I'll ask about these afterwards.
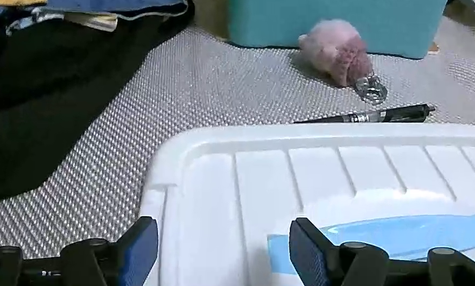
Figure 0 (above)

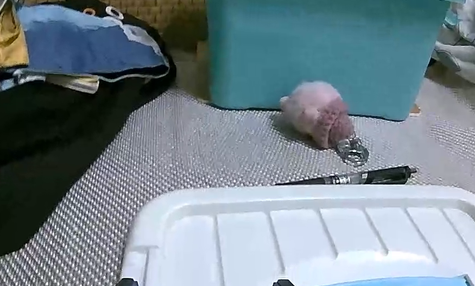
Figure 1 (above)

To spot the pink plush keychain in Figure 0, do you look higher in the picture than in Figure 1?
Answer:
yes
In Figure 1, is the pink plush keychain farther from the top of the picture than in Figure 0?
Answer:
yes
